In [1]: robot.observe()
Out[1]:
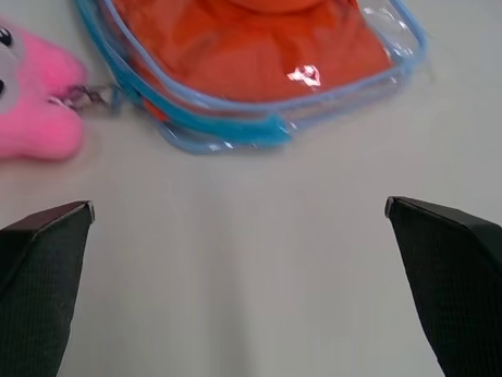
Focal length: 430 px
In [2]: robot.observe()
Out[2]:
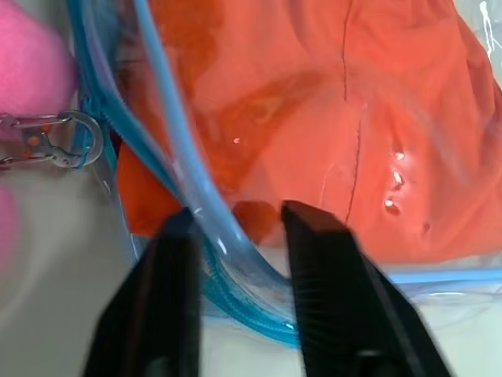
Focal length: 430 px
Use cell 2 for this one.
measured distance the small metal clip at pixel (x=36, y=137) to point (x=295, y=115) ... 7.1 cm
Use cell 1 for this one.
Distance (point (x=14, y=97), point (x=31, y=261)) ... 16.3 cm
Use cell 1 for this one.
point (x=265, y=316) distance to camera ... 20.0 cm
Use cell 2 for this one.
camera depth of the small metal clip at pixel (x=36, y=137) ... 11.1 cm
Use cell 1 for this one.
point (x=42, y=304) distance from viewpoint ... 7.1 cm
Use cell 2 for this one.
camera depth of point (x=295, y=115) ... 12.3 cm
